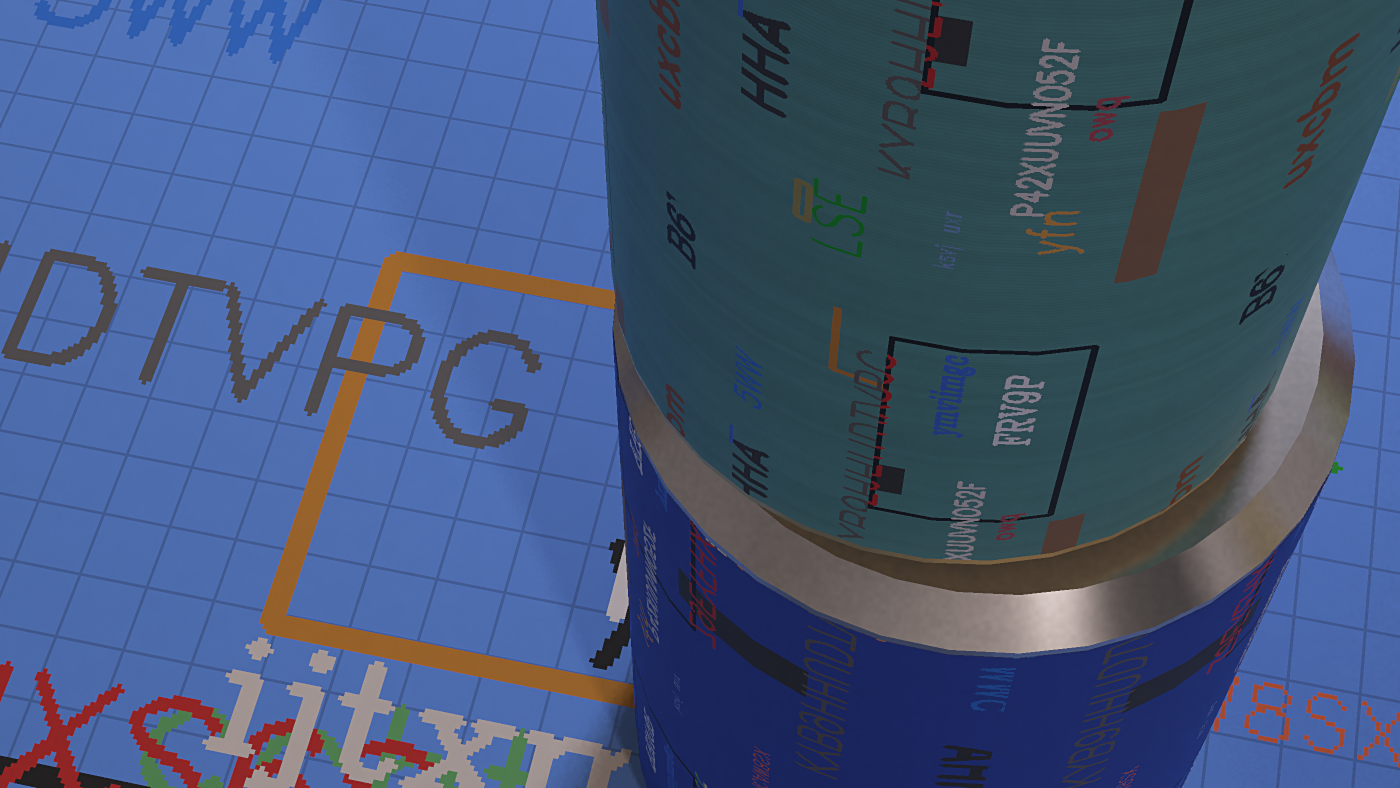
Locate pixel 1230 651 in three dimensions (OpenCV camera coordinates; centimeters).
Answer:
(5.5, 2.7, 24.5)

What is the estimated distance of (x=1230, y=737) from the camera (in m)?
0.328

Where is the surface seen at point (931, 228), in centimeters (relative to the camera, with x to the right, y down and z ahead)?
(1.7, -1.2, 17.0)

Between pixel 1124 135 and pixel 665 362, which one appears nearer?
pixel 1124 135

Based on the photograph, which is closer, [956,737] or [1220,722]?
[956,737]

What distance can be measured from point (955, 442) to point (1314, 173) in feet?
0.122

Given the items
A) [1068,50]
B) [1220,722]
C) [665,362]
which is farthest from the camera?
[1220,722]

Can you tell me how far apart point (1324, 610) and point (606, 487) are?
0.344 ft

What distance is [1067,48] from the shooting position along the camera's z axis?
0.151 metres

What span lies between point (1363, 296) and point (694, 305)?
19.6 centimetres

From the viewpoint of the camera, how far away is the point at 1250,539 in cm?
22.2

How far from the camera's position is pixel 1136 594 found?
0.717ft

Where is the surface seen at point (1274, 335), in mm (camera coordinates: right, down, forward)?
(49, -5, 201)

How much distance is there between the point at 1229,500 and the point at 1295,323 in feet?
0.073

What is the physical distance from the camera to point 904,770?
9.64 inches

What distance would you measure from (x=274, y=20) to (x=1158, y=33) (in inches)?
10.45

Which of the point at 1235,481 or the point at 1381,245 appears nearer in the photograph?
the point at 1235,481

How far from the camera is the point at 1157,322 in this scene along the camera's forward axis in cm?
18.3

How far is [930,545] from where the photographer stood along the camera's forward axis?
211 millimetres

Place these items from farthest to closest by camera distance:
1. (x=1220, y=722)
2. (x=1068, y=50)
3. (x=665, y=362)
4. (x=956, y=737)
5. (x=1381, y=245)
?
(x=1381, y=245), (x=1220, y=722), (x=956, y=737), (x=665, y=362), (x=1068, y=50)

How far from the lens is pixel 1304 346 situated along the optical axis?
23.1 cm

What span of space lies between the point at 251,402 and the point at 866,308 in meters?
0.192

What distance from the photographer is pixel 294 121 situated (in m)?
0.383
